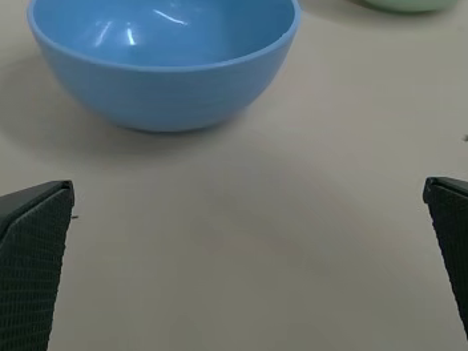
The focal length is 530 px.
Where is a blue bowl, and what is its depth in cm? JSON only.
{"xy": [162, 36], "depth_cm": 31.7}
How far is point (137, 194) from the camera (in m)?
0.228
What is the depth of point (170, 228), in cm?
21.4
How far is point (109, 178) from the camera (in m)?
0.236
